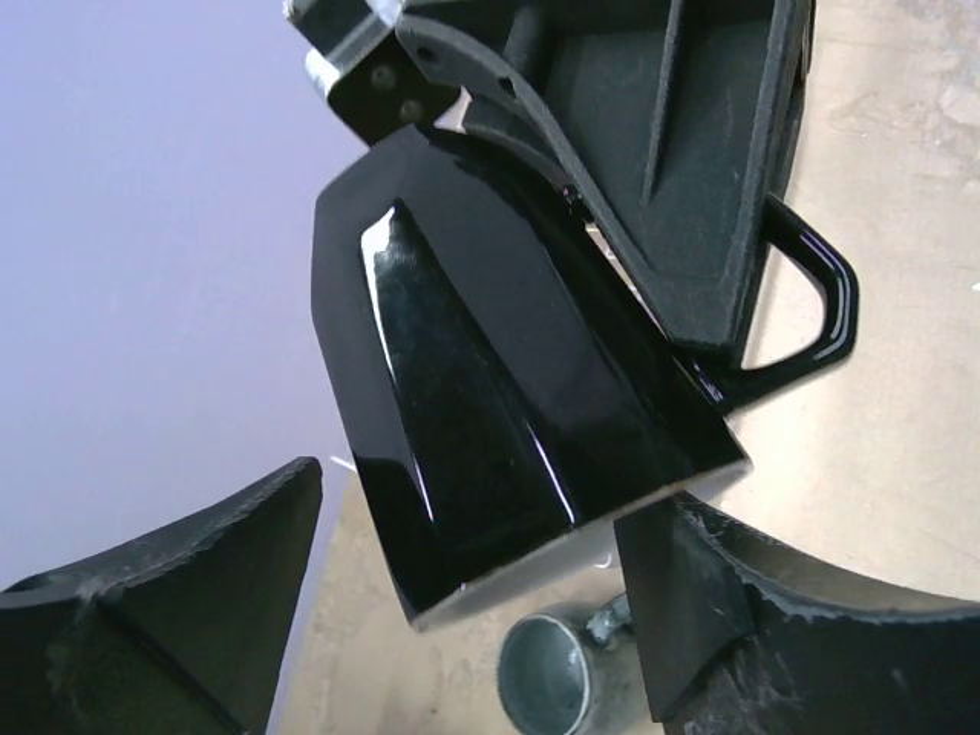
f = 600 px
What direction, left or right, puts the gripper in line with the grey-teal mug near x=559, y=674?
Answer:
right
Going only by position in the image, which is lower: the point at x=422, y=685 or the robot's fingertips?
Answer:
the point at x=422, y=685
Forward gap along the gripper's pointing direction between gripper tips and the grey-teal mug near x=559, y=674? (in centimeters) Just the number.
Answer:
5.5
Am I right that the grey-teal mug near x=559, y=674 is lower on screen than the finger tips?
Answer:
yes
